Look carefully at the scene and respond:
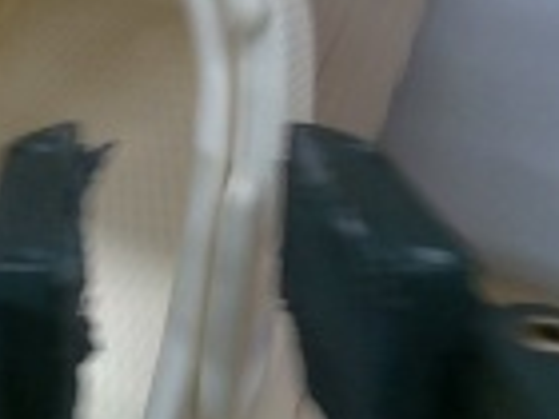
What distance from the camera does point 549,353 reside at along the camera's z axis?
7.5 cm

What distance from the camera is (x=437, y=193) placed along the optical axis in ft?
0.663

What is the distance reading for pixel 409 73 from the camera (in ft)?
0.714

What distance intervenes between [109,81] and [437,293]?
0.114 m

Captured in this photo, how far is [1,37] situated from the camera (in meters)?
0.175

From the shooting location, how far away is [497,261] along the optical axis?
0.645 ft

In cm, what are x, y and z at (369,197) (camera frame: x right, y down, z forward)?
(0.9, -0.1, 9.0)

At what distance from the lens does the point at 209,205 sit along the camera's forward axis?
0.406ft

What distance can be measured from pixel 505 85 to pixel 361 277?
0.144m

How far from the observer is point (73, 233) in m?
0.084

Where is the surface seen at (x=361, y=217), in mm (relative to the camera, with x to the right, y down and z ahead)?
(7, 1, 86)

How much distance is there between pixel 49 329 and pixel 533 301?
14.0 cm

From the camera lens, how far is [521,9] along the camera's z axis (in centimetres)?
22.4

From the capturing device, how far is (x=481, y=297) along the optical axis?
8.1cm

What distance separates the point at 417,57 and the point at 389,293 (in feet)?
0.492

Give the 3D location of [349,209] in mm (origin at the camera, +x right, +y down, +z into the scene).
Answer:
(6, 0, 88)
